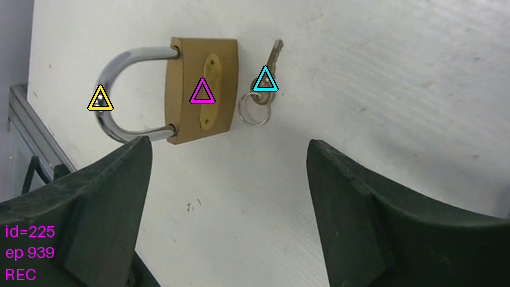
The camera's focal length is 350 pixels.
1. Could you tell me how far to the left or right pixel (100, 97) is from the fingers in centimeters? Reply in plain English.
The side-to-side move that centers the gripper on pixel (100, 97) is 6.6cm to the left.
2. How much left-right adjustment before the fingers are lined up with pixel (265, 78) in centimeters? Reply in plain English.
Laterally, pixel (265, 78) lies away from the gripper tips by 2.3cm to the right.
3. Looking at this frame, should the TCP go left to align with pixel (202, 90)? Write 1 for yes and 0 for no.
1
